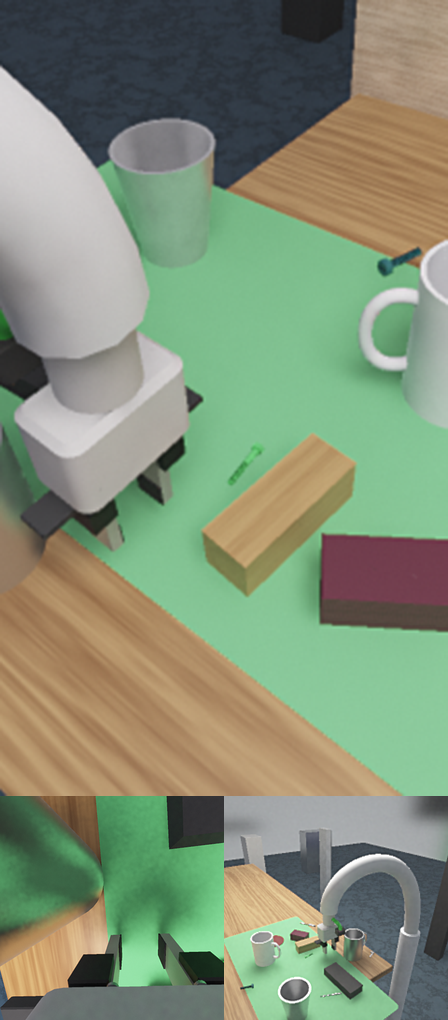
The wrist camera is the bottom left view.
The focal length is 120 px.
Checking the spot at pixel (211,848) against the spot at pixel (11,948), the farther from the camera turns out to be the spot at pixel (211,848).
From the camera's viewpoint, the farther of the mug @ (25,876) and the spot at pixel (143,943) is the spot at pixel (143,943).
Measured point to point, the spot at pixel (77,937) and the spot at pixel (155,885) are 0.097 m apart.
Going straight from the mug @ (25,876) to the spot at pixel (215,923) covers 0.151 m.
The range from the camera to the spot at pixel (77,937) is 0.135 m.
